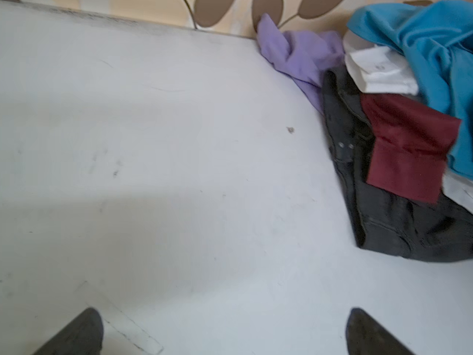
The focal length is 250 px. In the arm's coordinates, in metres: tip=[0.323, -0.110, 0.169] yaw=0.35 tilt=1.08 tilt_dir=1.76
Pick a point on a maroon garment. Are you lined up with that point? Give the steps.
Maroon garment: at (416, 134)
Going straight down, the gripper lands at: (171, 343)
Error right in the picture ≈ 0.316 m
Error up in the picture ≈ 0.240 m
Picture right, in the arm's axes = (cos(yaw), sin(yaw)) = (cos(0.35), sin(0.35)) = (0.939, 0.343)
Picture up, in the arm's axes = (-sin(yaw), cos(yaw)) = (-0.343, 0.939)
Move = error right · picture right + error up · picture up = 0.316 · (0.939, 0.343) + 0.240 · (-0.343, 0.939) = (0.214, 0.334) m
New position = tip + move = (0.323, -0.110) + (0.214, 0.334) = (0.537, 0.224) m
Length of the move = √(0.214² + 0.334²) = 0.397 m
Lined up (within 0.02 m)? 0.397 ≥ 0.02, so no
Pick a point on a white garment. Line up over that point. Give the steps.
White garment: at (379, 69)
Going straight down, the gripper lands at: (171, 343)
Error right in the picture ≈ 0.257 m
Error up in the picture ≈ 0.319 m
Picture right, in the arm's axes = (cos(yaw), sin(yaw)) = (cos(0.35), sin(0.35)) = (0.939, 0.343)
Picture up, in the arm's axes = (-sin(yaw), cos(yaw)) = (-0.343, 0.939)
Move = error right · picture right + error up · picture up = 0.257 · (0.939, 0.343) + 0.319 · (-0.343, 0.939) = (0.132, 0.388) m
New position = tip + move = (0.323, -0.110) + (0.132, 0.388) = (0.455, 0.278) m
Length of the move = √(0.132² + 0.388²) = 0.410 m
Already lined up (within 0.02 m)? 0.410 ≥ 0.02, so no
